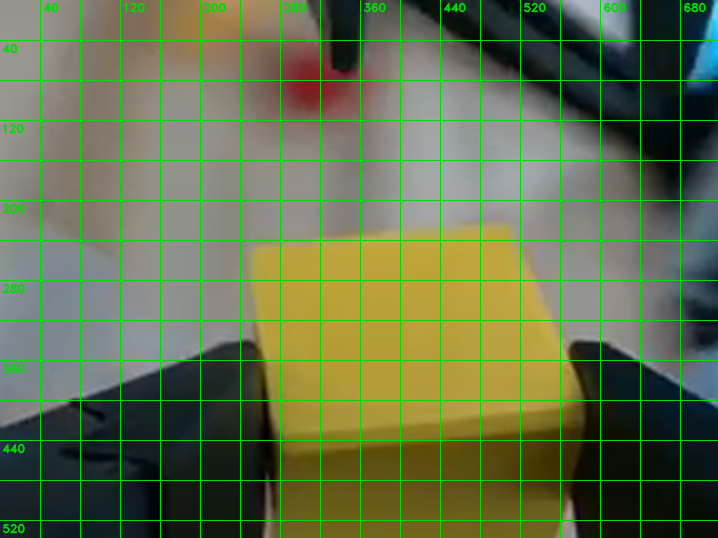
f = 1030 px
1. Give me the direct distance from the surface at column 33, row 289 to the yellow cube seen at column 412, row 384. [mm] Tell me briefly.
Around 300 mm.
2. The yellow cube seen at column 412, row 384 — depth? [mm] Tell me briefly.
Somewhere near 97 mm.
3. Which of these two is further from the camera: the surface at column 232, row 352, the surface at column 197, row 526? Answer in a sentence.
I think the surface at column 232, row 352.
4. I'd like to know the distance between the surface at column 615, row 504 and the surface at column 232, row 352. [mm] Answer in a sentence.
It comes to 40 mm.
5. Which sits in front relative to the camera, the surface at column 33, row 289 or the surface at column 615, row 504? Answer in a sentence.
The surface at column 615, row 504 is nearer the lens.
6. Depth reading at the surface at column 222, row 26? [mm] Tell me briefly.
471 mm, roughly.
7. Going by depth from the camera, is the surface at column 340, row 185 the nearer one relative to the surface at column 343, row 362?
No.
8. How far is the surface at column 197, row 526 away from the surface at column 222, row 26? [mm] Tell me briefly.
About 421 mm, straight-line.
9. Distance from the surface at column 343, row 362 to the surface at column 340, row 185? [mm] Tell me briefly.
Best guess: 411 mm.
